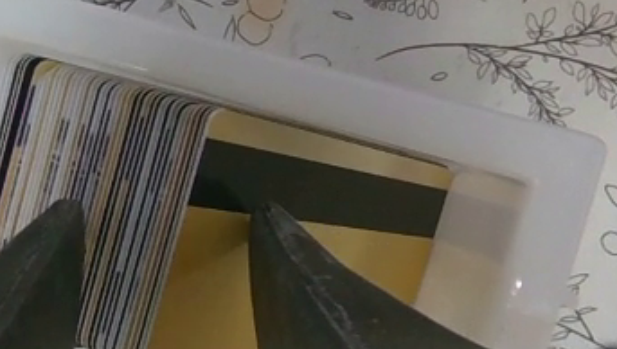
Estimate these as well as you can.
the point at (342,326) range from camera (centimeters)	8.8
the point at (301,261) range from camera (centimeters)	10.9
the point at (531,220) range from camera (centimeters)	13.8
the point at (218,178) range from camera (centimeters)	14.4
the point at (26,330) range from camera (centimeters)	8.7
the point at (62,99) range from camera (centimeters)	14.5
